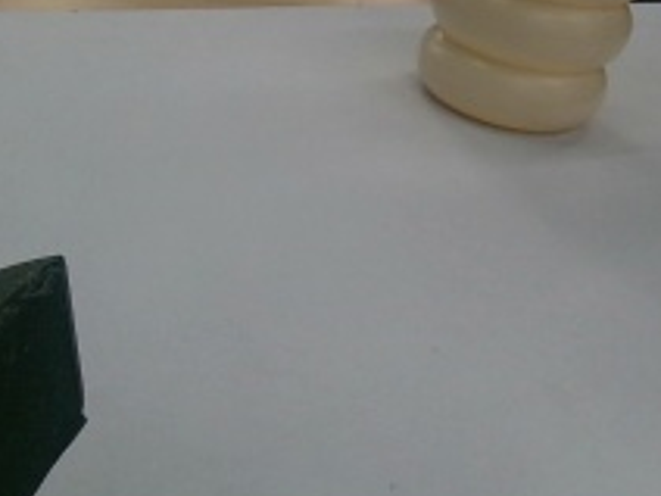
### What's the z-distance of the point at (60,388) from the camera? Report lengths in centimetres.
8.5cm

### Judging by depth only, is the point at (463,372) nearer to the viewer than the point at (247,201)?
Yes

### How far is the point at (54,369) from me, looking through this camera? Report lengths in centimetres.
8.4cm

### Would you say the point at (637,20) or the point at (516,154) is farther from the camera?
The point at (637,20)

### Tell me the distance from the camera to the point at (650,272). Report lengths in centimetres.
26.0cm

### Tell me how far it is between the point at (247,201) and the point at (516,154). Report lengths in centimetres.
14.4cm

